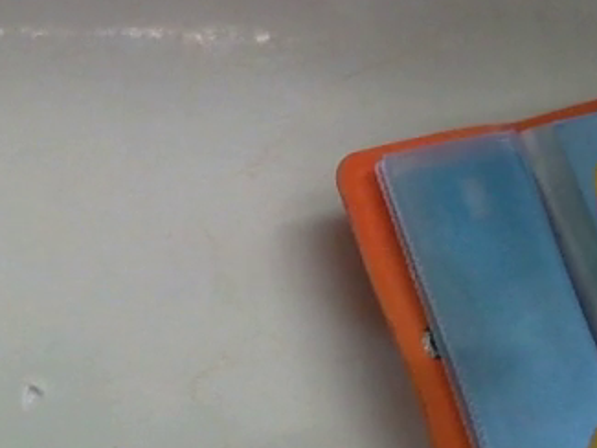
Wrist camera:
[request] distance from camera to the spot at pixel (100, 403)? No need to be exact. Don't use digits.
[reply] Eighteen centimetres.
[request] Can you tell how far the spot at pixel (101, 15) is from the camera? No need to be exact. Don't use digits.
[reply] Twenty centimetres.
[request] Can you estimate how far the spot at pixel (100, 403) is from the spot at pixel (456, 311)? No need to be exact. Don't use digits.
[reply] Nine centimetres.
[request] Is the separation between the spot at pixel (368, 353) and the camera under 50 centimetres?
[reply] Yes.
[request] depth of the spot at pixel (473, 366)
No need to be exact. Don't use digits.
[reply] Eighteen centimetres.
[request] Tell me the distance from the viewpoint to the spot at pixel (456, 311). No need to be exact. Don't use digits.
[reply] Eighteen centimetres.
